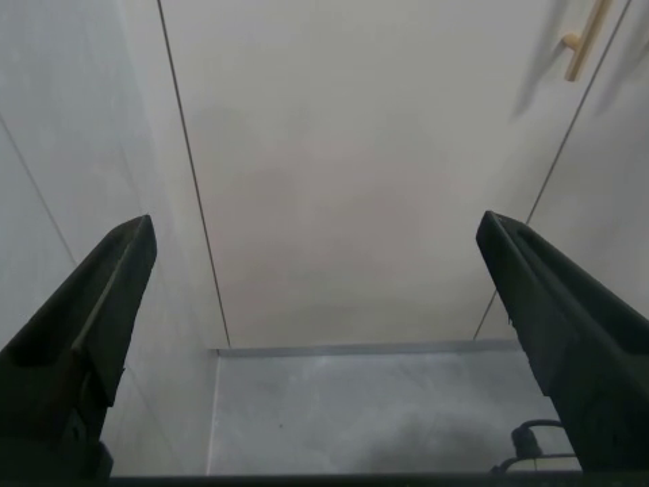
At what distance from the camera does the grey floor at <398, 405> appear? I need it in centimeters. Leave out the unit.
74.3
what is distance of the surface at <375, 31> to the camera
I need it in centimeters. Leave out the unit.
40.1
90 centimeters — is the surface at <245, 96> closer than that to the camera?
Yes.
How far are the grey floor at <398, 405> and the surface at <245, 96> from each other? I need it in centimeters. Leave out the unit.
55.7
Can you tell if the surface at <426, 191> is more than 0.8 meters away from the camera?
No.
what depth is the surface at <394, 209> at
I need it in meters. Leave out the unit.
0.546
